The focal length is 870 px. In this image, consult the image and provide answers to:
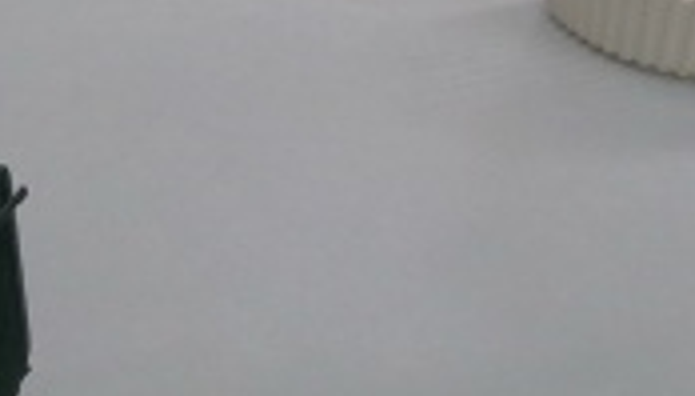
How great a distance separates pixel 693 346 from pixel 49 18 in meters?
0.269

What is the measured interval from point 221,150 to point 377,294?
8.0 cm

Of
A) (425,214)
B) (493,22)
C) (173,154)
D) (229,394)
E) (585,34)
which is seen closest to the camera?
(229,394)

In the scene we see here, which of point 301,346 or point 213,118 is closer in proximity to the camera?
point 301,346

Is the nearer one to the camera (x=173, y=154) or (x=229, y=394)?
(x=229, y=394)

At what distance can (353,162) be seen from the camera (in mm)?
266

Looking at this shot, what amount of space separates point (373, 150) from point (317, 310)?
0.073 meters

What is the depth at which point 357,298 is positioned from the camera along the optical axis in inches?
8.55

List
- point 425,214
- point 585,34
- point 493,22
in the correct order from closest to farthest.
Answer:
point 425,214 < point 585,34 < point 493,22

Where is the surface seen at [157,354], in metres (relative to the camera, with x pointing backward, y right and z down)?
(-0.201, -0.044, 0.036)

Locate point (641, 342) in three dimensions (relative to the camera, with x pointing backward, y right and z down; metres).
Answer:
(-0.207, 0.069, 0.034)

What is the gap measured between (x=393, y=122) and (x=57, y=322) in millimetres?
127

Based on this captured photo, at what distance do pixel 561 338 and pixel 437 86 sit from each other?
0.124m

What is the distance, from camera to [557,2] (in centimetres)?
33.5

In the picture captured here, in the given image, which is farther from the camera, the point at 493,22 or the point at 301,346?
the point at 493,22

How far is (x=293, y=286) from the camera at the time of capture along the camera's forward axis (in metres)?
0.220

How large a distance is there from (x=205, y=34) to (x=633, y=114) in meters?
0.162

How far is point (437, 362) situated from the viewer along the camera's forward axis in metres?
0.200

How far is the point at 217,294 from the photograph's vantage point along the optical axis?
8.58 inches

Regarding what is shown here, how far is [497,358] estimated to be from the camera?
202 millimetres

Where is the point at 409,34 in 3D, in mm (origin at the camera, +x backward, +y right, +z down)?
(-340, 24, -65)

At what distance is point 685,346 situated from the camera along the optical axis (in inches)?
8.10

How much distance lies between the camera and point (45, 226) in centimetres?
23.8
